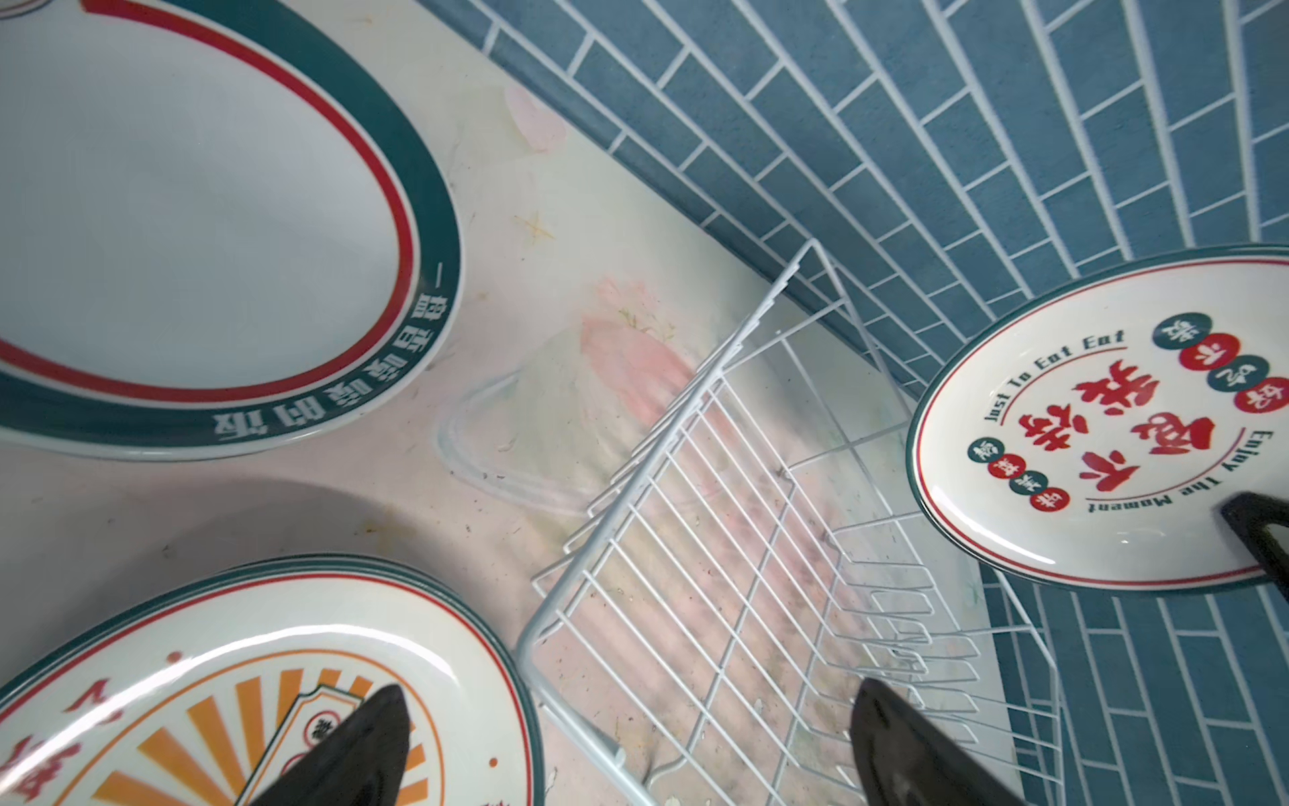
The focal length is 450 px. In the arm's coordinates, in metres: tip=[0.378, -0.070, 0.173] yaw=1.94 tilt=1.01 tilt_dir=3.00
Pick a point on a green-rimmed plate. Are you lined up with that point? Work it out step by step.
Green-rimmed plate: pixel (185, 700)
Going straight down, the gripper lands at: (435, 666)
Gap right in the picture ≈ -0.075 m
Gap up in the picture ≈ -0.006 m
Picture right, in the arm's axes = (cos(yaw), sin(yaw)) = (cos(1.94), sin(1.94)) = (-0.361, 0.933)
Picture up, in the arm's axes = (-sin(yaw), cos(yaw)) = (-0.933, -0.361)
Move = gap right * picture right + gap up * picture up = -0.075 * (-0.361, 0.933) + (-0.006) * (-0.933, -0.361) = (0.033, -0.068) m
Target = tip + move = (0.378, -0.070) + (0.033, -0.068) = (0.411, -0.138) m
Distance to move = sqrt(0.033^2 + (-0.068)^2) = 0.076 m
Lined up (within 0.02 m)? 0.076 >= 0.02, so no
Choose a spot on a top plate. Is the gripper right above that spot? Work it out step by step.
Top plate: pixel (1098, 421)
Going straight down, the gripper lands at: (435, 666)
Gap right in the picture ≈ 0.279 m
Gap up in the picture ≈ 0.110 m
Picture right, in the arm's axes = (cos(yaw), sin(yaw)) = (cos(1.94), sin(1.94)) = (-0.361, 0.933)
Picture up, in the arm's axes = (-sin(yaw), cos(yaw)) = (-0.933, -0.361)
Move = gap right * picture right + gap up * picture up = 0.279 * (-0.361, 0.933) + 0.110 * (-0.933, -0.361) = (-0.203, 0.221) m
Target = tip + move = (0.378, -0.070) + (-0.203, 0.221) = (0.175, 0.151) m
Distance to move = sqrt((-0.203)^2 + 0.221^2) = 0.300 m
Lined up (within 0.02 m)? 0.300 >= 0.02, so no
